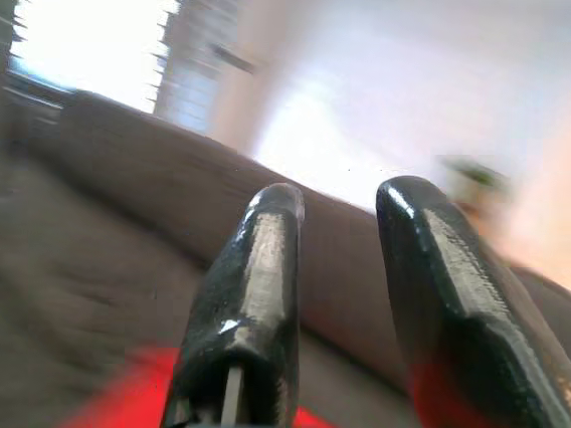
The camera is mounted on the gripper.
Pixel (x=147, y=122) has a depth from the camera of 901 mm.
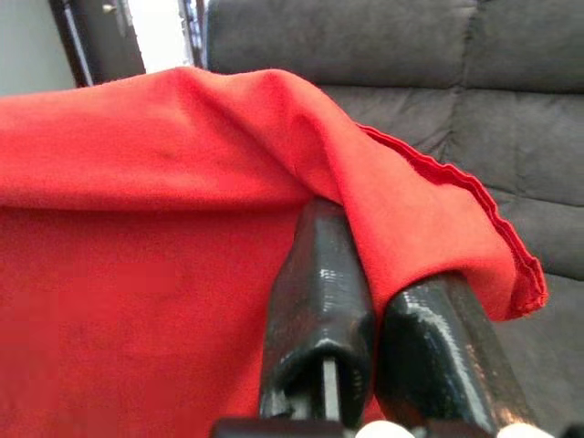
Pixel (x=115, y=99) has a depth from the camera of 105 mm.
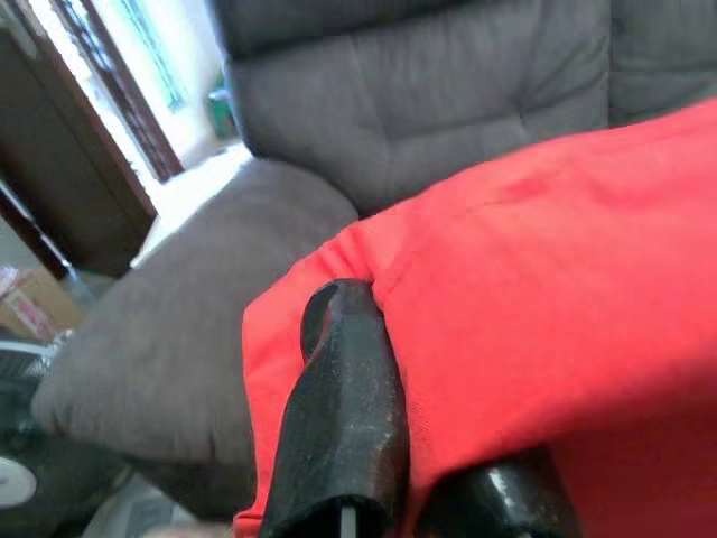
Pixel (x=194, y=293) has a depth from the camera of 523 mm.
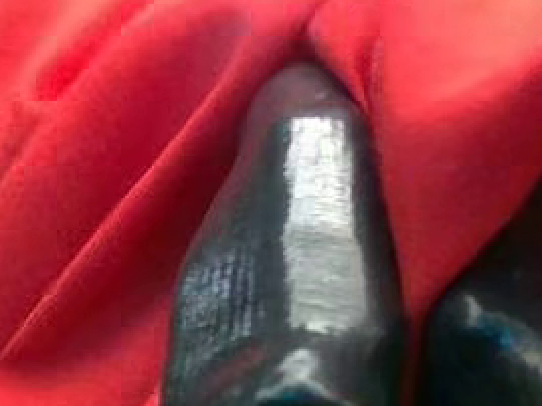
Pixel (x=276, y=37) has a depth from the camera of 86 mm.
